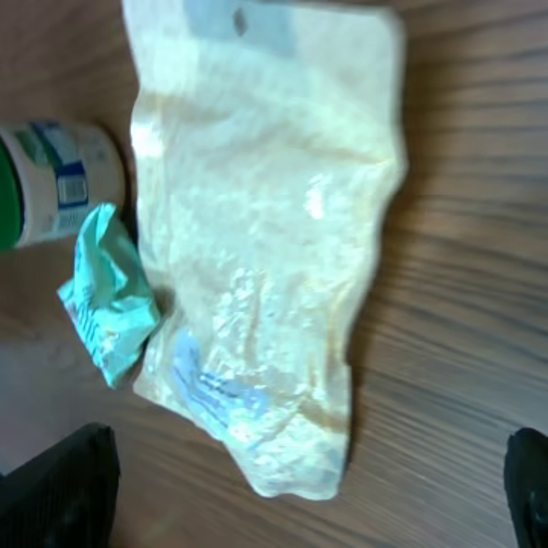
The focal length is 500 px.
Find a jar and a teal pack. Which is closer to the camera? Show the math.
Jar: at (14, 177), depth ≈ 23.5 cm
Teal pack: at (105, 296), depth ≈ 27.2 cm
Depths: 23.5 < 27.2
Closer to the camera: jar
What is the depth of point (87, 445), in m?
0.083
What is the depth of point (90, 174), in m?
0.265
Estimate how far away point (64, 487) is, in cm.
7.5
